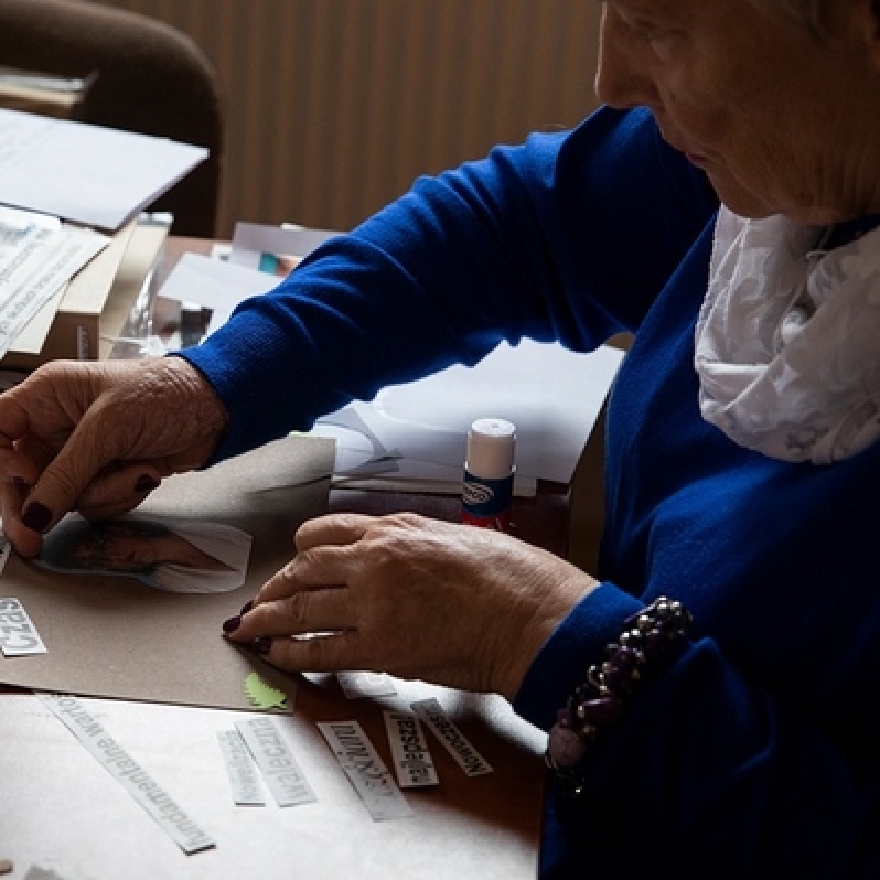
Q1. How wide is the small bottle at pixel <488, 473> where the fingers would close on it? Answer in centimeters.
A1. roughly 2.6 cm

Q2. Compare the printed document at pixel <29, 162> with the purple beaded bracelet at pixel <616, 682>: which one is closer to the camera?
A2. The purple beaded bracelet is closer to the camera.

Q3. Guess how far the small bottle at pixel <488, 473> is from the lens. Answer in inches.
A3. Roughly 54.8 in from the viewpoint.

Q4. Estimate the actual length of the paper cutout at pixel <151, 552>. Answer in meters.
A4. It comes to about 0.104 m.

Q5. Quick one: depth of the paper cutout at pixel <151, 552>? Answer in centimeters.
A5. I'd estimate 137.5 cm.

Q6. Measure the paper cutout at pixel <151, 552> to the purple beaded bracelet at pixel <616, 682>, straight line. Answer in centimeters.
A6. approx 28.1 cm

